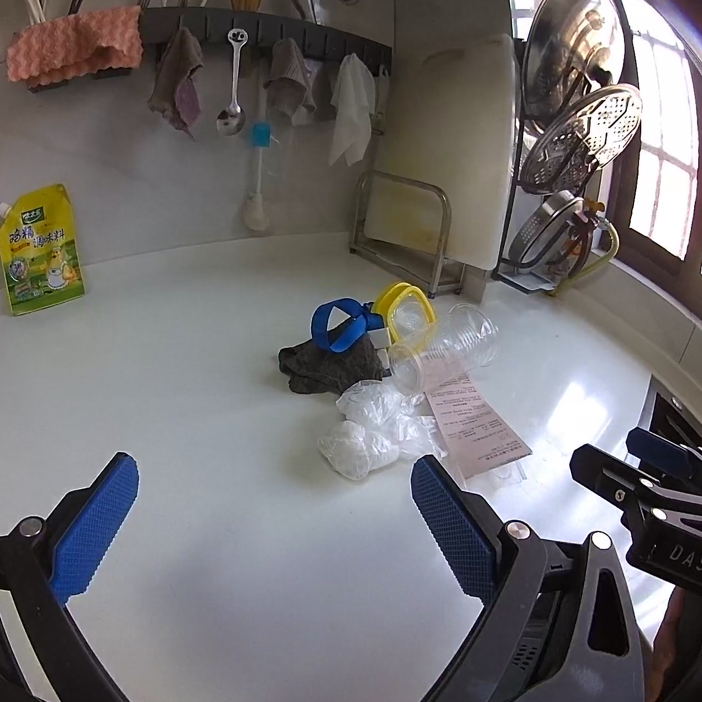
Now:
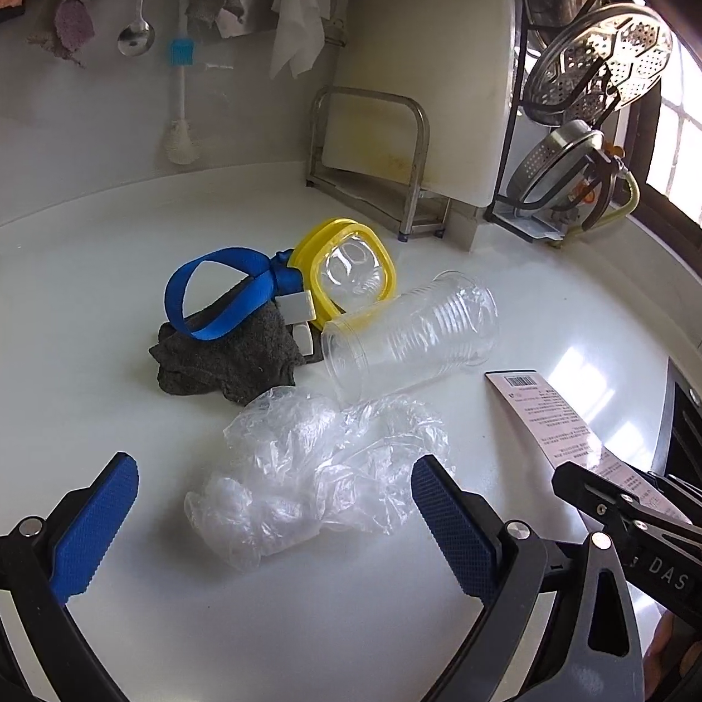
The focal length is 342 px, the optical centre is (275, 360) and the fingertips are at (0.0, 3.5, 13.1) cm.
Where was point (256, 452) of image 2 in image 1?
[363, 407]
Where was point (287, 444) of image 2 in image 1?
[379, 404]
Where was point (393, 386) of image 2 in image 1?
[434, 383]
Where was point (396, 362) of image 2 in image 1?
[436, 366]
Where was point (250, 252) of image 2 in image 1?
[353, 302]
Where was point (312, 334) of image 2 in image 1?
[386, 356]
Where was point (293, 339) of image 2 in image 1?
[378, 357]
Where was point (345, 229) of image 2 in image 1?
[405, 290]
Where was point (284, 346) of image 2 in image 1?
[376, 360]
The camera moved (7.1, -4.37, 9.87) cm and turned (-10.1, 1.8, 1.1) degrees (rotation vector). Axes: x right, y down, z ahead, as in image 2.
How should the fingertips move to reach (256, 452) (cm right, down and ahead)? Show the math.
Match in image 1: (363, 407)
Lens distortion: small
Corrected for the turn = (363, 407) rotated by (10.1, -1.8, -1.1) degrees = (351, 345)
Shift in y = 345 - 452 = -107 px
Pixels from centre = 345 - 360 = -15 px
Depth = (focal length * move down - pixels from centre * move ahead) / shift = (342 * (-4.37) - (-15) * 9.87) / (-107) = (-1494.54 - (-148.05)) / (-107) = -1346.49 / (-107) = 12.6 cm
Right of the camera = (x - centre x) * depth / focal length = (256 - 275) * 12.6 / 342 = -0.7 cm
Down from the camera = (y - centre y) * depth / focal length = (452 - 360) * 12.6 / 342 = 3.4 cm
Offset = (right, down, depth) - fingertips = (-0.7, 3.4, 12.6) - (0.0, 3.5, 13.1) = (-0.7, -0.1, -0.5) cm
Between the fingers? yes
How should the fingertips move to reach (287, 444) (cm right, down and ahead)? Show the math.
Match in image 1: (379, 404)
Lens distortion: small
Corrected for the turn = (379, 404) rotated by (10.1, -1.8, -1.1) degrees = (367, 341)
Shift in y = 341 - 444 = -103 px
Pixels from centre = 341 - 360 = -19 px
Depth = (focal length * move down - pixels from centre * move ahead) / shift = (342 * (-4.37) - (-19) * 9.87) / (-103) = (-1494.54 - (-187.53)) / (-103) = -1307.01 / (-103) = 12.7 cm
Right of the camera = (x - centre x) * depth / focal length = (287 - 275) * 12.7 / 342 = 0.4 cm
Down from the camera = (y - centre y) * depth / focal length = (444 - 360) * 12.7 / 342 = 3.1 cm
Offset = (right, down, depth) - fingertips = (0.4, 3.1, 12.7) - (0.0, 3.5, 13.1) = (0.4, -0.4, -0.4) cm
Between the fingers? yes
